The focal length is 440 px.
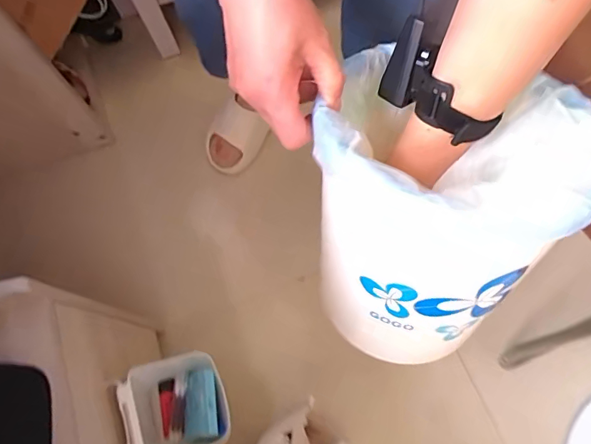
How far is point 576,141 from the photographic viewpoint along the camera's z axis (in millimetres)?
305

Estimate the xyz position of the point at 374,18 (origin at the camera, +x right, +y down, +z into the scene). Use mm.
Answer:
(90, -228, 494)

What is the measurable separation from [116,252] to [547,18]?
864mm

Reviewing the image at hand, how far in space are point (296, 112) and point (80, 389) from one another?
1.310ft

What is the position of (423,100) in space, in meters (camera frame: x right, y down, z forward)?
(0.103, -0.097, 0.347)

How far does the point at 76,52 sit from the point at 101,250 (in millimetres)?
451

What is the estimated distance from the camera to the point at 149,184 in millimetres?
952

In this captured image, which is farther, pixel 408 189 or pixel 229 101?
pixel 229 101

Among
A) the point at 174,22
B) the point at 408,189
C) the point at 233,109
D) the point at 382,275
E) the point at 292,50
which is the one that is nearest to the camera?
the point at 408,189

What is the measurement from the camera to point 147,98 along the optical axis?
936 millimetres

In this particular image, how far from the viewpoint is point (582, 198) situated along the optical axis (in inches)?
10.82

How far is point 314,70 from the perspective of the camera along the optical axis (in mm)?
309

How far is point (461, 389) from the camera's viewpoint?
3.251ft

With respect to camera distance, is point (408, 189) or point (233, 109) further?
point (233, 109)

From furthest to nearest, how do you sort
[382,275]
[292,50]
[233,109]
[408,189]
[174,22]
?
[174,22]
[233,109]
[382,275]
[292,50]
[408,189]

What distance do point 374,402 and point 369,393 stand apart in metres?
0.025

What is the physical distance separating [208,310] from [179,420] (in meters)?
0.432

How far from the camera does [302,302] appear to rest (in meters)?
1.139

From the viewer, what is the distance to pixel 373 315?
387mm

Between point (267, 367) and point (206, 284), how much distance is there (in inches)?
9.93

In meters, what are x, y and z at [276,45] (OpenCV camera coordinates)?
(-0.011, -0.113, 0.288)

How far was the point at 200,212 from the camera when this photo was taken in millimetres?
1054

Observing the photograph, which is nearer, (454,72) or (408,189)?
(408,189)
